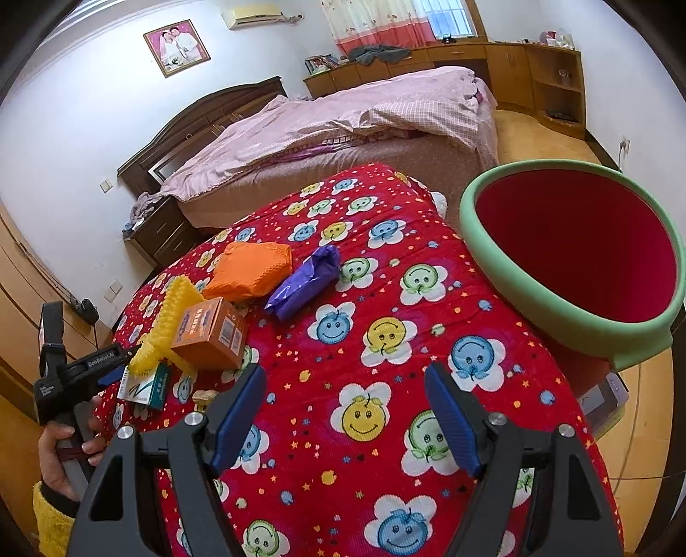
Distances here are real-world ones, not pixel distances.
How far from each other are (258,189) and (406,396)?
114.6 cm

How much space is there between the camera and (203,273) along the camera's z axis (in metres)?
0.34

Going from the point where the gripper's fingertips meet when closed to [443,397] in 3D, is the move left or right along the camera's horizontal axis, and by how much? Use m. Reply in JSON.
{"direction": "right", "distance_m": 0.037}

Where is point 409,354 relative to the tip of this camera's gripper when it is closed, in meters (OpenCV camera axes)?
(0.040, -0.001, 0.030)

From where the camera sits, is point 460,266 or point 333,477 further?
point 460,266

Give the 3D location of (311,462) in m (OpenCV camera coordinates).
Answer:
(-0.020, 0.099, 0.135)

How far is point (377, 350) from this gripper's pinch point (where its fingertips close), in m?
0.04

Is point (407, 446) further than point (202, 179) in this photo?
No

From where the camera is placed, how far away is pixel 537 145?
4.140ft

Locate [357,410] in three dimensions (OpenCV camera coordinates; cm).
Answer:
(0.8, 6.8, 14.8)

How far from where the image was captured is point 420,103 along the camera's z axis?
58.4 centimetres

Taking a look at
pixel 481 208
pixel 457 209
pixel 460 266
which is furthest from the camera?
pixel 457 209

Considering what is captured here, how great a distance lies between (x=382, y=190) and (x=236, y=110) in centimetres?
265.2

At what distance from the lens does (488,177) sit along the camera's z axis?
0.23m

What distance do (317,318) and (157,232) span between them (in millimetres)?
1850

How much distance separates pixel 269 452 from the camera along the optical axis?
5.81 inches

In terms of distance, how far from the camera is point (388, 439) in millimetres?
130

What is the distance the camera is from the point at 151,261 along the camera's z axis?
1.56 metres

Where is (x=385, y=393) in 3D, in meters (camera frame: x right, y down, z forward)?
(0.025, 0.057, 0.149)

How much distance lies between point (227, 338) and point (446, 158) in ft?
2.35

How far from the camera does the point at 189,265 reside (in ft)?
1.25

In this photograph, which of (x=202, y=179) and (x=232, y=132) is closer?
(x=202, y=179)

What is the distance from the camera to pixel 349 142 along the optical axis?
77.4 centimetres

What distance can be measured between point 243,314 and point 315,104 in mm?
2158

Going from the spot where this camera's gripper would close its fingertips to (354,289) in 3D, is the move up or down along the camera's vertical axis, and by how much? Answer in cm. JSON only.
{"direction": "up", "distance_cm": 4.3}

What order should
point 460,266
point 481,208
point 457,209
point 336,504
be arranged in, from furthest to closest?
point 457,209 → point 481,208 → point 460,266 → point 336,504

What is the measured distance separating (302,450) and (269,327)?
11.0 centimetres
